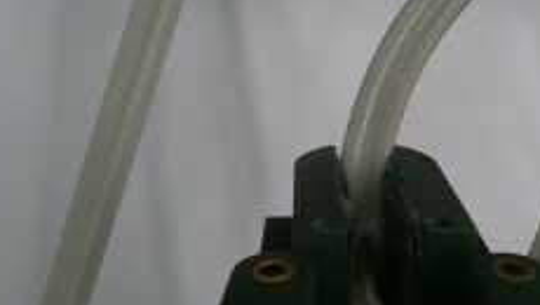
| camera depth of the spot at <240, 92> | 26.8 centimetres |
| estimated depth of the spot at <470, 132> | 28.2 centimetres |
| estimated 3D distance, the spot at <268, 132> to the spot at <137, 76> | 7.0 centimetres |
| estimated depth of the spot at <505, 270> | 7.0 centimetres |
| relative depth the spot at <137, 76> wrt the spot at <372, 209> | 16.6 centimetres |
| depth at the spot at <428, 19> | 9.1 centimetres |
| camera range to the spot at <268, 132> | 26.3 centimetres |
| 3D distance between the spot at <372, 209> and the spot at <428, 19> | 3.6 centimetres |
